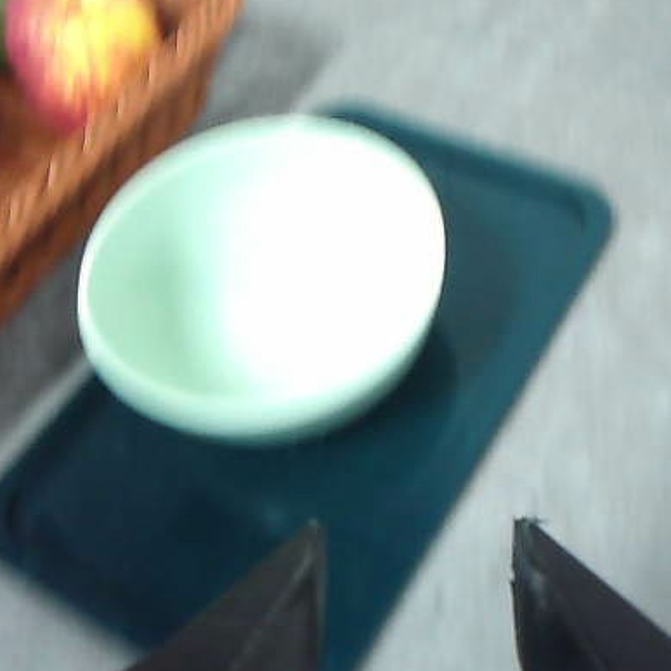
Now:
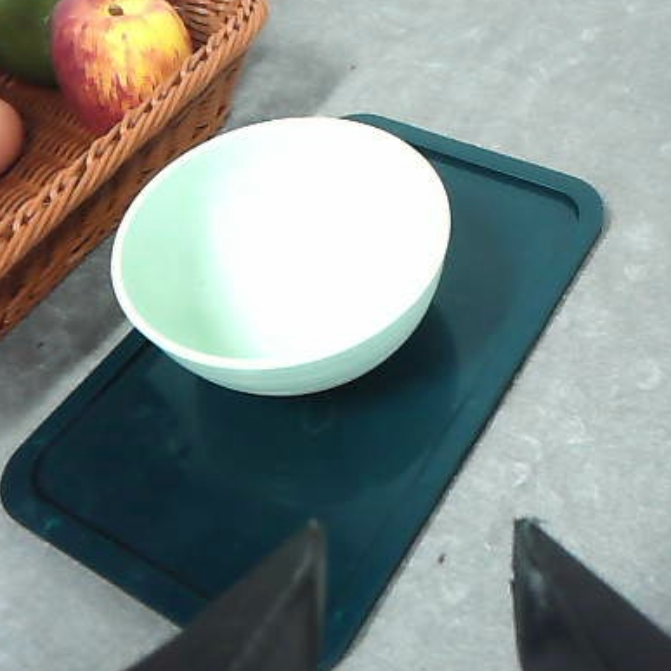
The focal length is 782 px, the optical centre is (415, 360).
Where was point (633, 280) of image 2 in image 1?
[643, 290]
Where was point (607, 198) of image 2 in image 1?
[616, 198]
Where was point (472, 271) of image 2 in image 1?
[471, 280]
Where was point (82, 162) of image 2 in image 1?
[44, 175]
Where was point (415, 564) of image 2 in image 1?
[411, 608]
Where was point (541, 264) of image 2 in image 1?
[545, 272]
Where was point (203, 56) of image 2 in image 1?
[174, 46]
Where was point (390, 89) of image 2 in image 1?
[383, 70]
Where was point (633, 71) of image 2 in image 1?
[644, 50]
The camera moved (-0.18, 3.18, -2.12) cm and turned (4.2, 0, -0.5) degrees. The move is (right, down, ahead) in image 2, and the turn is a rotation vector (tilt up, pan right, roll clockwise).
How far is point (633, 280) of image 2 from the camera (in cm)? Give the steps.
Match in image 1: (643, 290)
Lens distortion: small
Without the rotation = (643, 290) rotated by (-4.2, 0, 0.5) degrees = (642, 349)
Shift in y = 349 - 280 = 69 px
Pixels from centre = 349 - 360 = -11 px
Depth = (focal length * move down - pixels from centre * move ahead) / shift = (782 * 3.18 - (-11) * (-2.12)) / 69 = (2486.76 - 23.32) / 69 = 2463.44 / 69 = 35.7 cm
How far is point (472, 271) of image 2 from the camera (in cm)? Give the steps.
Match in image 1: (471, 280)
Lens distortion: small
Without the rotation = (471, 280) rotated by (-4.2, 0, 0.5) degrees = (471, 338)
Shift in y = 338 - 271 = 67 px
Pixels from centre = 338 - 360 = -22 px
Depth = (focal length * move down - pixels from centre * move ahead) / shift = (782 * 3.18 - (-22) * (-2.12)) / 67 = (2486.76 - 46.64) / 67 = 2440.12 / 67 = 36.4 cm
